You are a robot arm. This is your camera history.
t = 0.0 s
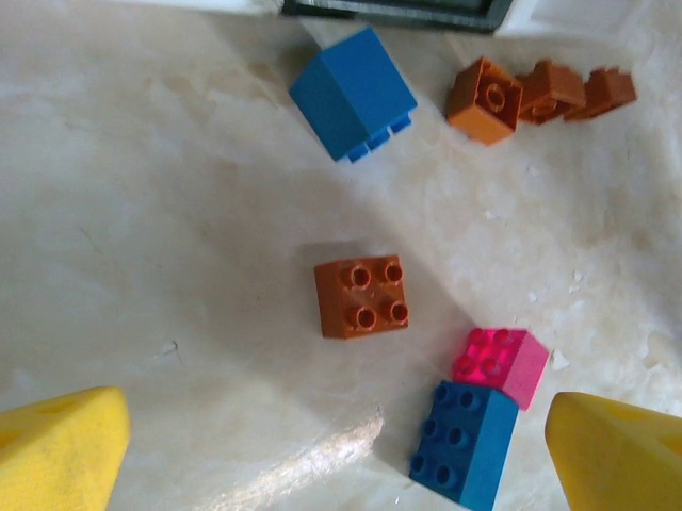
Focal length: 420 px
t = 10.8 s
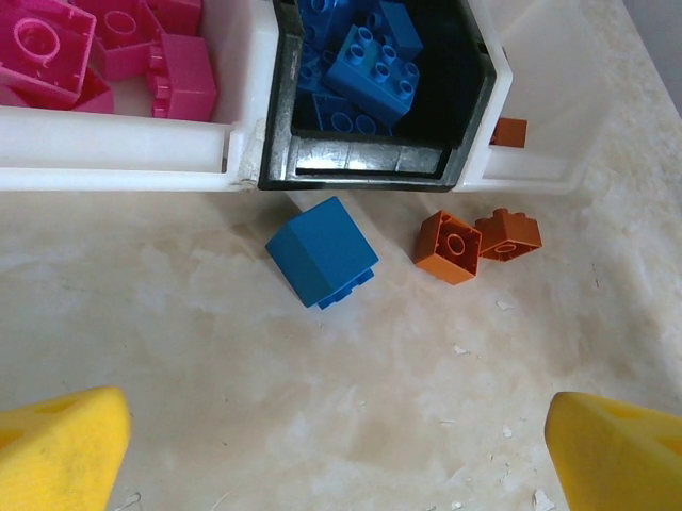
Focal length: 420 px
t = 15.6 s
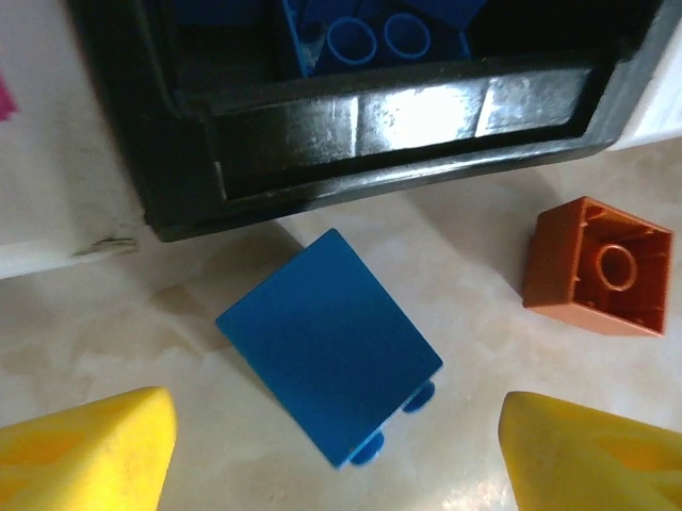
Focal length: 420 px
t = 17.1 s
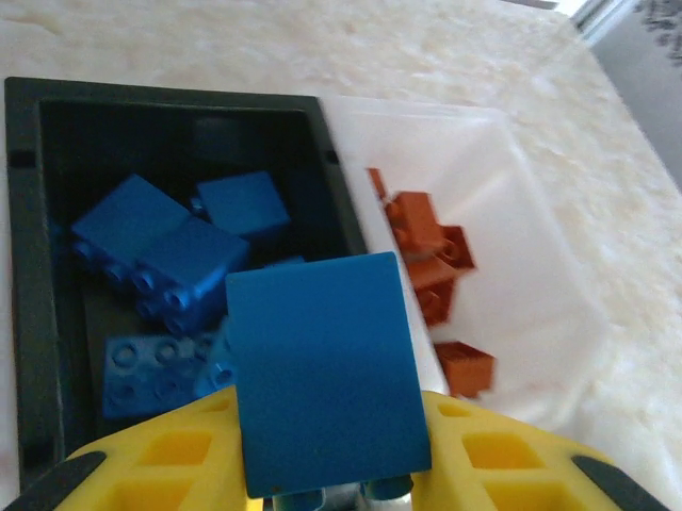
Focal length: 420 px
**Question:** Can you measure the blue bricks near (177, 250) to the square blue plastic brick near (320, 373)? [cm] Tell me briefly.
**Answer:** About 12.8 centimeters.

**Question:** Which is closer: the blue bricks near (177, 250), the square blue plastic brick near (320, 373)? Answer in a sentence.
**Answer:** The square blue plastic brick is in front.

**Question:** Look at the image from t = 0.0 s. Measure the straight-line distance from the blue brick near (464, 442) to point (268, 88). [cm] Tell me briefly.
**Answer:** Around 17.1 centimeters, point to point.

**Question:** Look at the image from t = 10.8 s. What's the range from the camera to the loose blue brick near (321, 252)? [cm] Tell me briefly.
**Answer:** Approximately 18.9 centimeters.

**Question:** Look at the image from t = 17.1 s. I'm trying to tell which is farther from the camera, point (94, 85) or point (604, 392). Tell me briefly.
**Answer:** Point (604, 392), I'd say.

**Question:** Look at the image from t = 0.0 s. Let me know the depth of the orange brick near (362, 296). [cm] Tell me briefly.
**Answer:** Depth: 16.9 centimeters.

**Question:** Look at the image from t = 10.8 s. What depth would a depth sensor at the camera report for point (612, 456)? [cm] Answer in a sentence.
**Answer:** That's 7.3 centimeters.

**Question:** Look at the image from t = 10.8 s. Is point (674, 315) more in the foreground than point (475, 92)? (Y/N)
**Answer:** N

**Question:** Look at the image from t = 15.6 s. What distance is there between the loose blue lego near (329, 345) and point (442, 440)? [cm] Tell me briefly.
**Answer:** About 5.8 centimeters.

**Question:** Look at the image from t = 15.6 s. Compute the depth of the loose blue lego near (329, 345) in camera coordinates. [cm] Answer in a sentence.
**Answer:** The loose blue lego near (329, 345) sits about 8.5 centimeters away.

